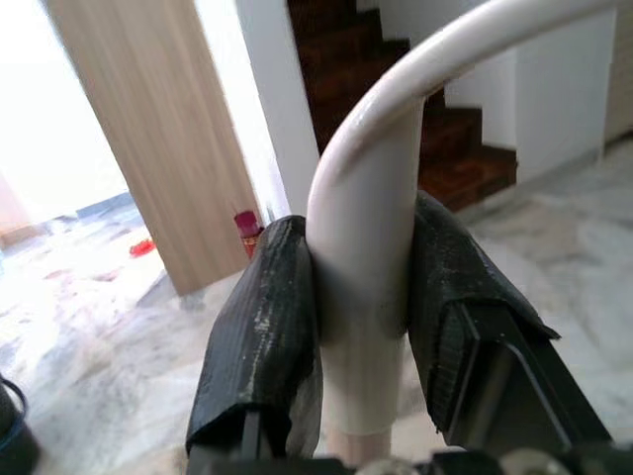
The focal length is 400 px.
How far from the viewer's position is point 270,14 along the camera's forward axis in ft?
3.240

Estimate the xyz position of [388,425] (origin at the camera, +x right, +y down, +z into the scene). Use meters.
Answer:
(0.020, 0.055, 0.115)

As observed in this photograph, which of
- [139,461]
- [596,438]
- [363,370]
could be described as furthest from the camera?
[139,461]

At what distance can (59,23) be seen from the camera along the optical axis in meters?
1.152

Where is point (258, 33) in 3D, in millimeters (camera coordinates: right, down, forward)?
(-145, -500, 994)

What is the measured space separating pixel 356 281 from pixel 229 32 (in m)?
1.143

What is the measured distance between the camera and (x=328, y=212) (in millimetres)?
73

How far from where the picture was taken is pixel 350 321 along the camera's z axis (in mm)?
81

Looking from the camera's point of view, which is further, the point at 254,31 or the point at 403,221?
the point at 254,31

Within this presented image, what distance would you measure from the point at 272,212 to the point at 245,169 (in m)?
0.234

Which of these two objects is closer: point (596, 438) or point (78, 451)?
point (596, 438)

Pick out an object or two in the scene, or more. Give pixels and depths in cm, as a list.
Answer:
- dustpan handle (371, 248): 7.2 cm

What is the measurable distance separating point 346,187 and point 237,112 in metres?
1.320

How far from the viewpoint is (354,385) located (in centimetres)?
8.9

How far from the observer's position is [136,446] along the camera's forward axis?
101.7 centimetres

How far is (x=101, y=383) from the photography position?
1.250m

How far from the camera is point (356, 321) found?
0.081 metres
